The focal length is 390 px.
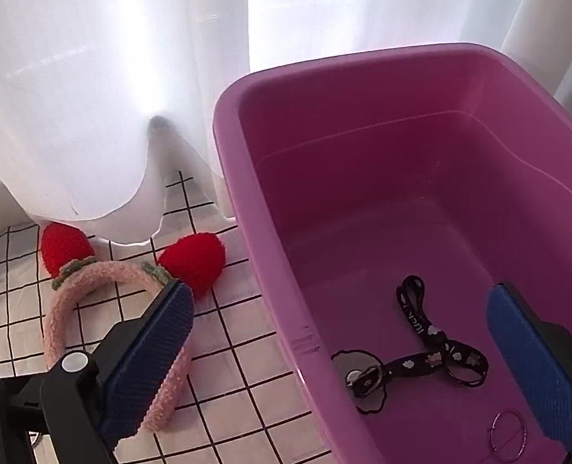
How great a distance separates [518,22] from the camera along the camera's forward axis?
261mm

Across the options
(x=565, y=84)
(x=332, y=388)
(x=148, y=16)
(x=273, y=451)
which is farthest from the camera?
(x=565, y=84)

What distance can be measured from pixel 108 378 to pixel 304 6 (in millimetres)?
282

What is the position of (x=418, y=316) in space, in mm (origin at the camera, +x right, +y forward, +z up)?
(118, 333, -80)

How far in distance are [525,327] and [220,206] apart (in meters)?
0.324

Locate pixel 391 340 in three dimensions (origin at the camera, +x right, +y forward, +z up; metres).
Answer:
(0.091, 0.329, -0.100)

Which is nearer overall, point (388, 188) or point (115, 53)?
point (115, 53)

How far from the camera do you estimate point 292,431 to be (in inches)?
11.39

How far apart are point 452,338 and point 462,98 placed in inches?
8.64

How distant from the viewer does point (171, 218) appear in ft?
1.274

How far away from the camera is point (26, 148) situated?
210 mm

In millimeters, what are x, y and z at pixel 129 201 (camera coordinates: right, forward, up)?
(-141, 326, 23)

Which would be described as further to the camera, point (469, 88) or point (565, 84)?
point (565, 84)

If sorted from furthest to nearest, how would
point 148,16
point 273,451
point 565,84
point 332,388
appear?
point 565,84 > point 273,451 > point 148,16 > point 332,388

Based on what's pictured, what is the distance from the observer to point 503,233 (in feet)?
1.047

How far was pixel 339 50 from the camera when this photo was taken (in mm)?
305

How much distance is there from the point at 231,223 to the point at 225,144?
18.7 centimetres

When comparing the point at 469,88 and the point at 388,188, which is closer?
the point at 469,88

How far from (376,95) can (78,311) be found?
0.334 meters

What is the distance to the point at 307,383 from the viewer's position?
146 mm

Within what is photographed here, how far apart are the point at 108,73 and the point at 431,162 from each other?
302mm

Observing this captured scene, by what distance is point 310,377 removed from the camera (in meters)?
0.147

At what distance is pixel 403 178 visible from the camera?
36.4 cm
